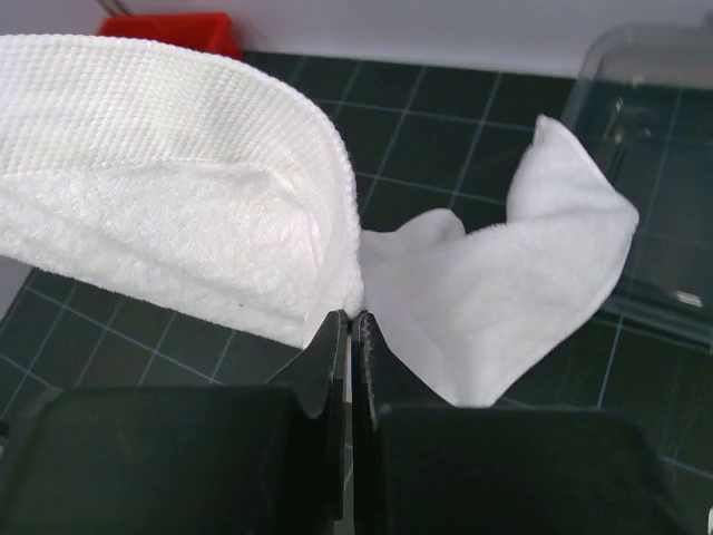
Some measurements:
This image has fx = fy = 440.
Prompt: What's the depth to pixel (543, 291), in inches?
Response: Its depth is about 15.4 in.

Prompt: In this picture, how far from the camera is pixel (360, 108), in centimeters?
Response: Roughly 63.7 cm from the viewpoint.

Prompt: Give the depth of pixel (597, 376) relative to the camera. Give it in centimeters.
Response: The depth is 42.9 cm.

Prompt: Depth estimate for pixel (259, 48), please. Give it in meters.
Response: The camera is 0.756 m from pixel (259, 48).

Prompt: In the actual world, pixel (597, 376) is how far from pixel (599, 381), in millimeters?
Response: Around 6 mm, point to point.

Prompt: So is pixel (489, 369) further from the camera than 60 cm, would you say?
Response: no

